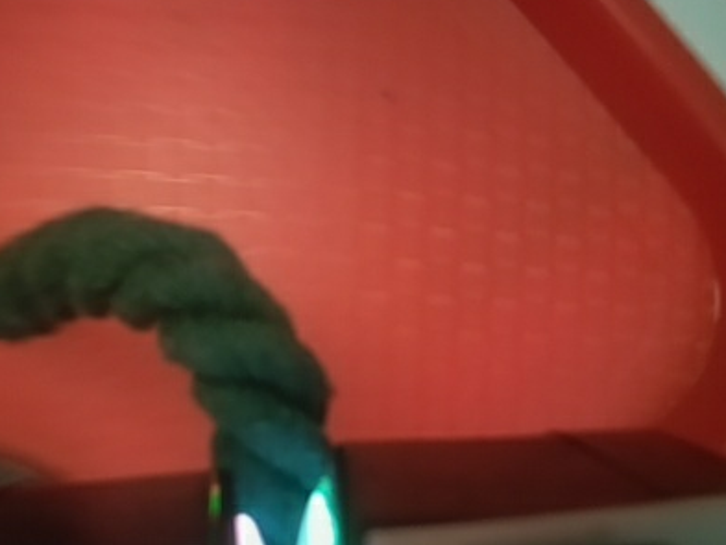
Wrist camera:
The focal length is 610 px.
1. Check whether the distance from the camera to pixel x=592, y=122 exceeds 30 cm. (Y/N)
N
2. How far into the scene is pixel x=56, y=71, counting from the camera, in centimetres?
14.0 cm
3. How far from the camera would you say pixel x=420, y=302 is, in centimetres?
14.8 cm
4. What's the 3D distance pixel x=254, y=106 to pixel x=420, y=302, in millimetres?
62 mm
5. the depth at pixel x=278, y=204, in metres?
0.145 m
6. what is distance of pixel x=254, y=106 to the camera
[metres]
0.146 m
